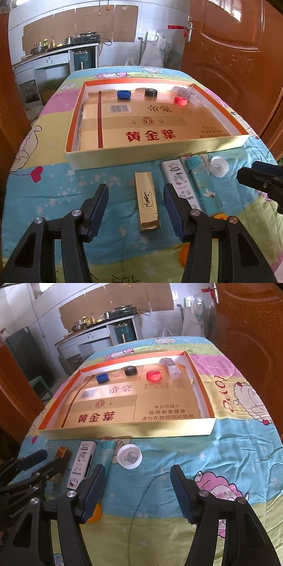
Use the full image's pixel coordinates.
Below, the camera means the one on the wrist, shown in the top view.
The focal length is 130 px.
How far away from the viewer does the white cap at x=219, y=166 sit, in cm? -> 16.4 cm
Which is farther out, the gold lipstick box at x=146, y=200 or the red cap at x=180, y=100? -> the red cap
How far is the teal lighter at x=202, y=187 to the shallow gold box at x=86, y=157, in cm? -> 13.6 cm
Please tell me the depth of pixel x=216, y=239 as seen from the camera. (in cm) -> 9.9 cm
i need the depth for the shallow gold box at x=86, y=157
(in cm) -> 13.3 cm
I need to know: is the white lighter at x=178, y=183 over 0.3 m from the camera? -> no
